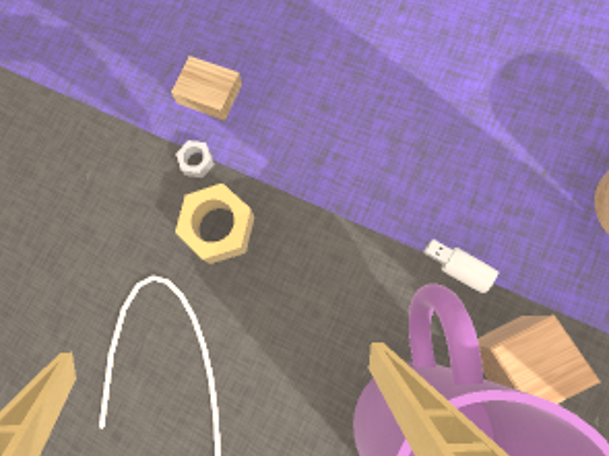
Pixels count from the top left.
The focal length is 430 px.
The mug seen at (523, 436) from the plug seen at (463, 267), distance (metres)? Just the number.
0.08
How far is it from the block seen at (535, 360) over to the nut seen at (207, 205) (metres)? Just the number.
0.18
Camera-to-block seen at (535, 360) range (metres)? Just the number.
0.21
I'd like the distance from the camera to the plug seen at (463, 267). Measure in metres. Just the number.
0.24
